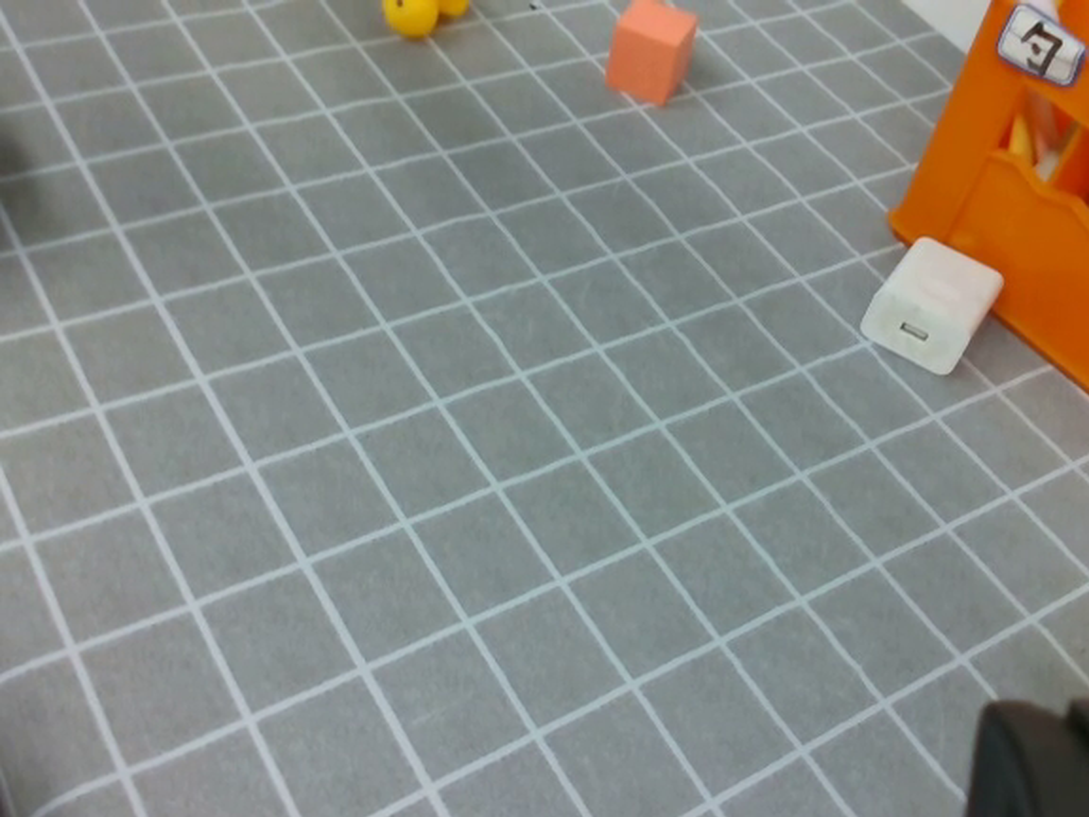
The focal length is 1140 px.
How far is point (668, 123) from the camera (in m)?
0.622
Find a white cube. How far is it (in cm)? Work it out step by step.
Position in the image: (931, 307)
Endpoints: (902, 355), (959, 255)
Size in the image = √((959 − 902)² + (355 − 255)²) = 115 px
Physical size ≈ 5.7 cm
Depth = focal length × physical size ÷ size in the image = 1140 × 5.7 ÷ 115 = 56.5 cm
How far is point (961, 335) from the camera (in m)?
0.523
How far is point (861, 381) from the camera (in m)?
0.528
